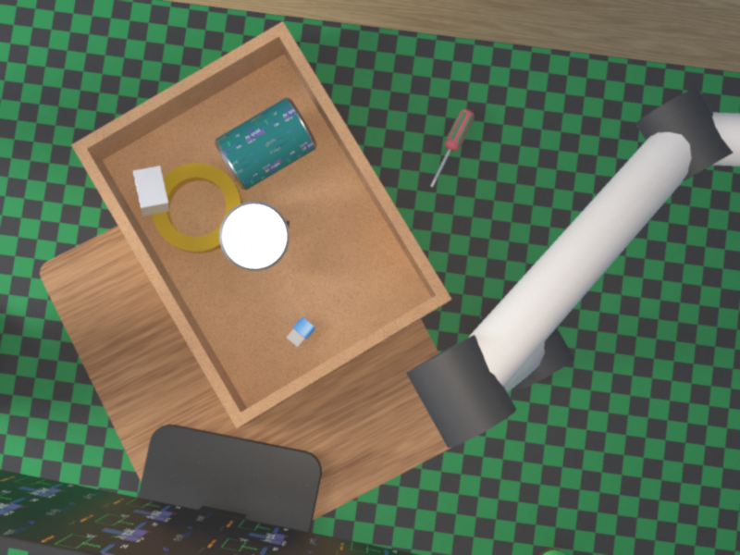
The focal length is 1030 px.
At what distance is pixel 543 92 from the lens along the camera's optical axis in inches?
52.40

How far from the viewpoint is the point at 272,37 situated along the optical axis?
4.140 ft

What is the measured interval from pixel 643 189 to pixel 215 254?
552mm

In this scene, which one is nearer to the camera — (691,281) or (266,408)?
(266,408)

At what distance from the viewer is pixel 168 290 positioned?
1.236 meters

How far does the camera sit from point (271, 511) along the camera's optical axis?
127.7 centimetres

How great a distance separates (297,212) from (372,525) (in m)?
0.408

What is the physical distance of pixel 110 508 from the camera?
108.7 cm

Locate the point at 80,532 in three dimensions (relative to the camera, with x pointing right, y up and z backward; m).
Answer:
(-0.267, -0.234, -0.942)

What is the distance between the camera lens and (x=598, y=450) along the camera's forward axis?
4.237 feet

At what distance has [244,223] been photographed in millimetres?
1240

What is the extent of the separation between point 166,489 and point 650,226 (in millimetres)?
699

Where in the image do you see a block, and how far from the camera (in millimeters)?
(151, 191), 1246 millimeters

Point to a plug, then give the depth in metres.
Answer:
(301, 331), 1.290 metres

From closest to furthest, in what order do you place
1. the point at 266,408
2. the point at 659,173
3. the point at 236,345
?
1. the point at 659,173
2. the point at 266,408
3. the point at 236,345

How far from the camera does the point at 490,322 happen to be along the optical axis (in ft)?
3.167

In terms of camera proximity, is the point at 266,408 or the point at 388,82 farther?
the point at 388,82

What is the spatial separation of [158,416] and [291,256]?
263 millimetres

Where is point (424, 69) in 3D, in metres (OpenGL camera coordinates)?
(0.070, 0.270, -1.334)
